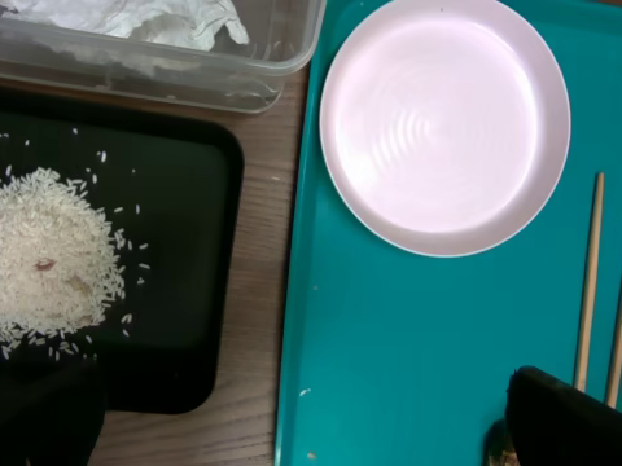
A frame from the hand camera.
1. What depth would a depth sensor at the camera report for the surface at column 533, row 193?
Approximately 31.4cm
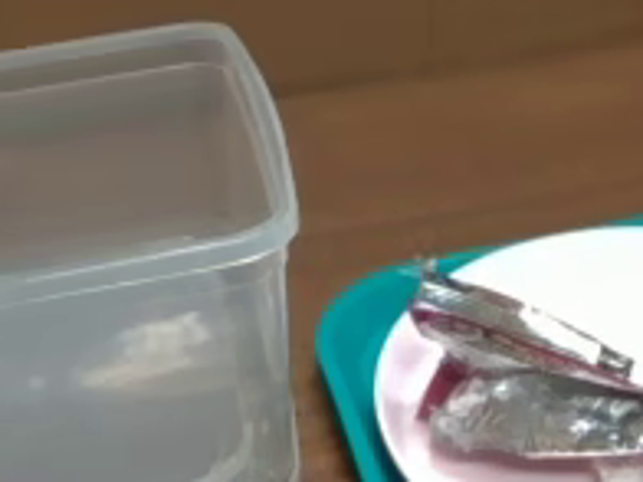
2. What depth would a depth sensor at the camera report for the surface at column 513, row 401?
Approximately 32.4cm
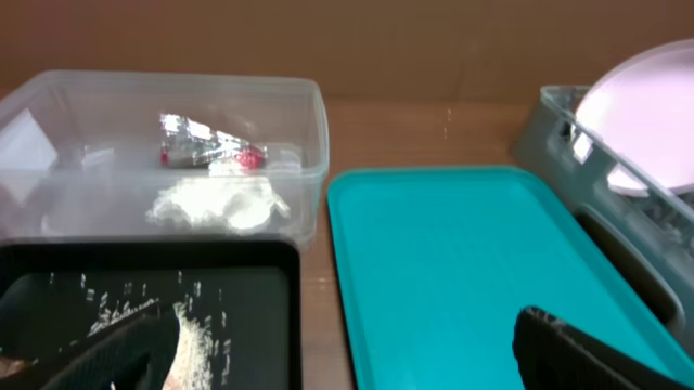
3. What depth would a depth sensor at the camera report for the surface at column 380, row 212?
Approximately 42.8cm
